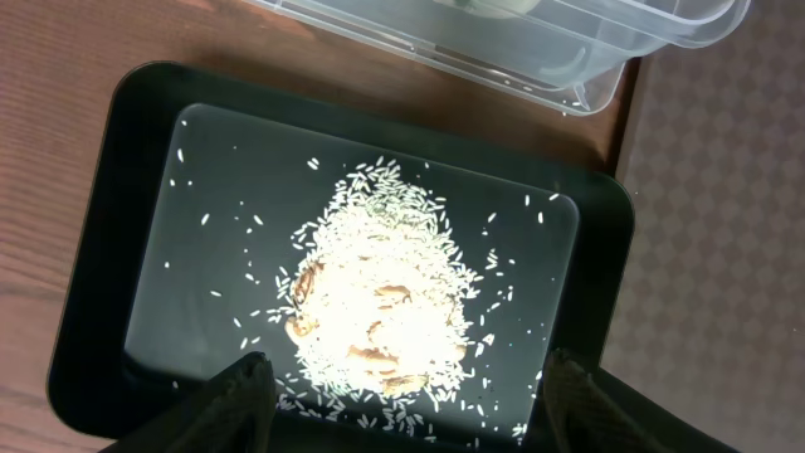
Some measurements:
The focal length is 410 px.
* **the black tray at 144,312 depth along approach from the gripper tips:** 5 inches
* **the black tray at 144,312 L-R distance from jaws:** left: 6 inches
